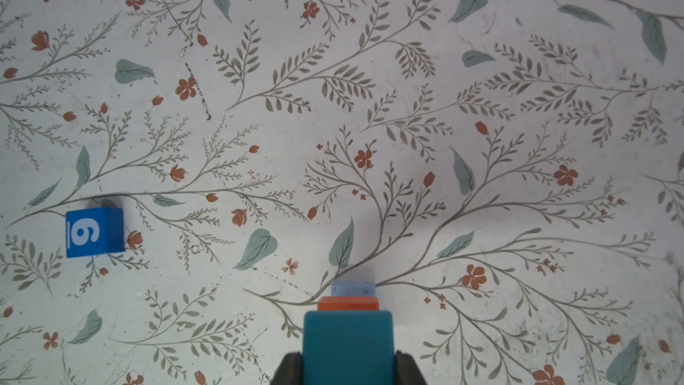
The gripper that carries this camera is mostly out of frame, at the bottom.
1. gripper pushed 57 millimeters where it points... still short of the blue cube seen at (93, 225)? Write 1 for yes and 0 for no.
1
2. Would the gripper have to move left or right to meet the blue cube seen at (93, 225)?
left
